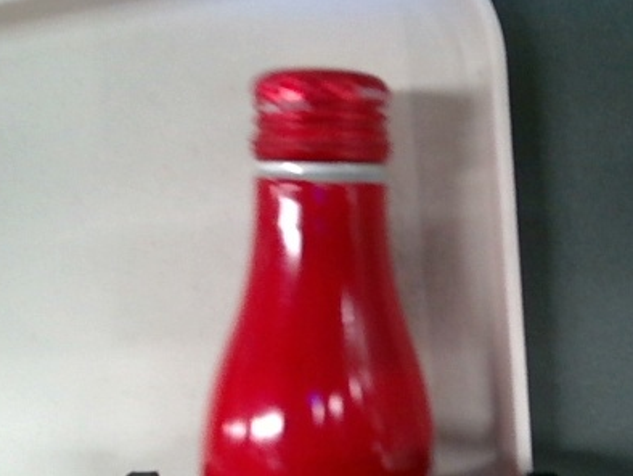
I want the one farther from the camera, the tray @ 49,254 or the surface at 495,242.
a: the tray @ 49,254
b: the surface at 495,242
a
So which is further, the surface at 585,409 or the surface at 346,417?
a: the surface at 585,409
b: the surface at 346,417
a
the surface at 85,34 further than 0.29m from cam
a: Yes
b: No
b
